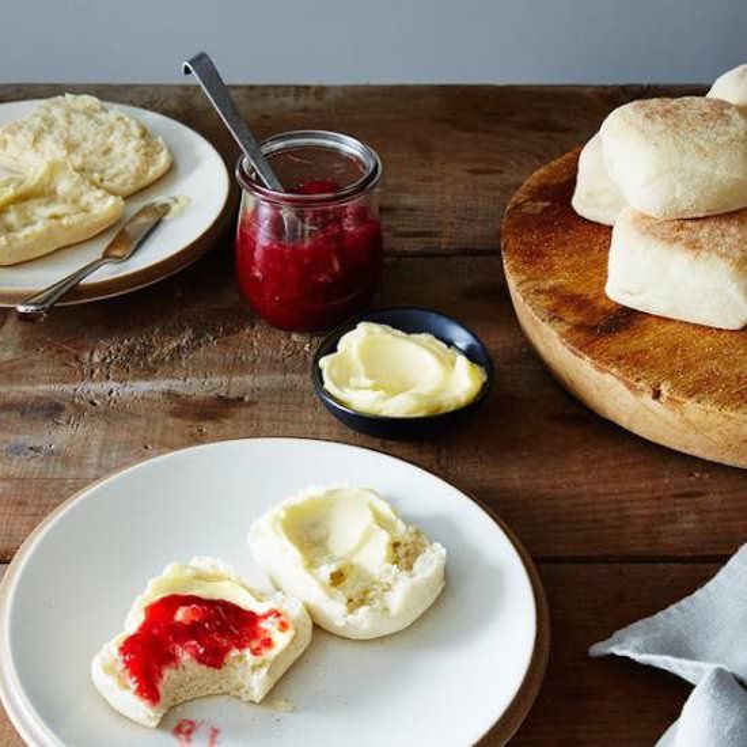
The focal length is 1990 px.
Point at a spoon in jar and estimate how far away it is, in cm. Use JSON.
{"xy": [231, 116], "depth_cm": 92.8}
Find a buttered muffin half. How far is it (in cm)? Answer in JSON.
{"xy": [349, 560], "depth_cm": 77.0}
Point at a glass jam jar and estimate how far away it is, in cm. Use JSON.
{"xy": [310, 231], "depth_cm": 91.4}
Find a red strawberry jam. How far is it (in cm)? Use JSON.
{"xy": [192, 637], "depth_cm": 73.6}
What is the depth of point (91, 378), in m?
0.910
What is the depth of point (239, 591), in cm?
75.4
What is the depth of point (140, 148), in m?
1.027
